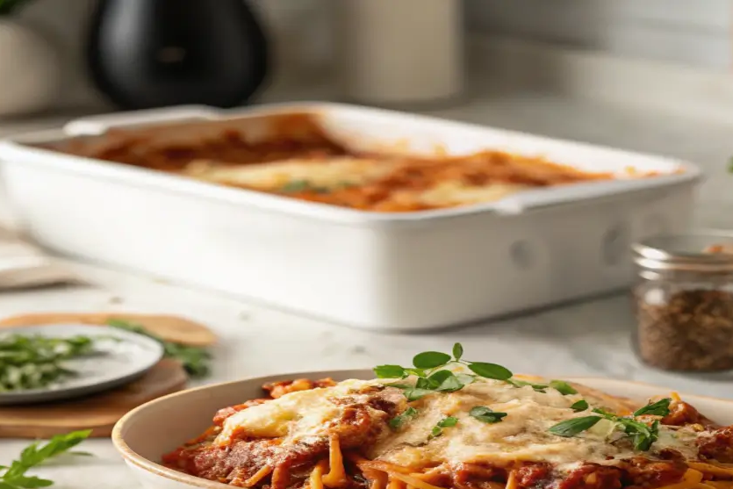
longest extent of the rectangular casserole dish at (348, 240) - 0.365 metres
camera-to-rectangular casserole dish at (348, 240) distance - 1.144 metres
